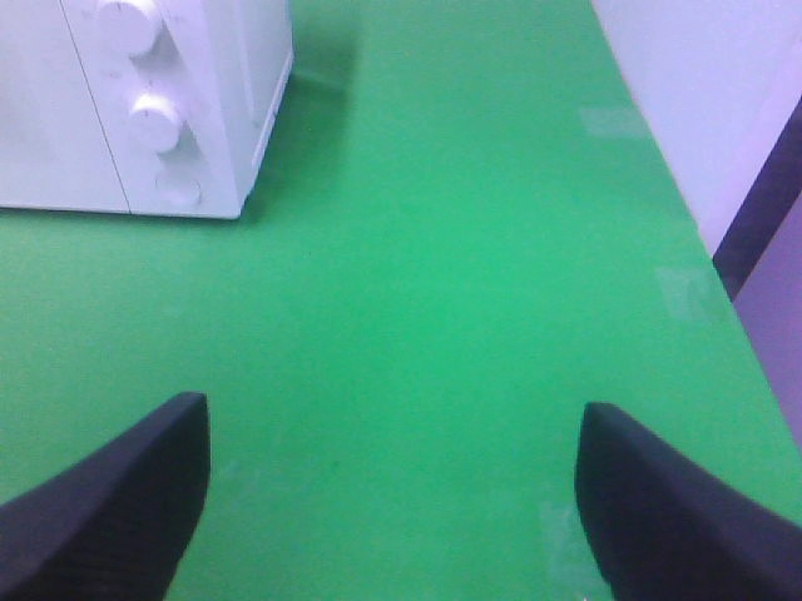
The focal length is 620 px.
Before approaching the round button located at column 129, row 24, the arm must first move 16 cm to the left and 8 cm up.
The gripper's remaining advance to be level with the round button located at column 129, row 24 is 33 cm.
